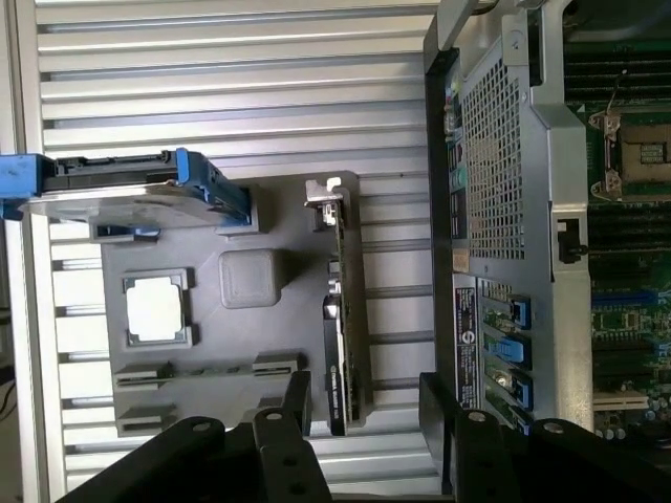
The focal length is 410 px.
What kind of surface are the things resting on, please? They are resting on a slatted, silvery metal surface.
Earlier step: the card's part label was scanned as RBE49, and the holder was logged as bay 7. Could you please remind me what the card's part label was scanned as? RBE49
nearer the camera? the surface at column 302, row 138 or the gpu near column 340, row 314 I'd say the gpu near column 340, row 314.
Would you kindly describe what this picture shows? A black gripper reaches over a grey holder with computer parts in it, beside an open metal computer chassis.
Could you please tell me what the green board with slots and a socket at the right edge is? A computer motherboard
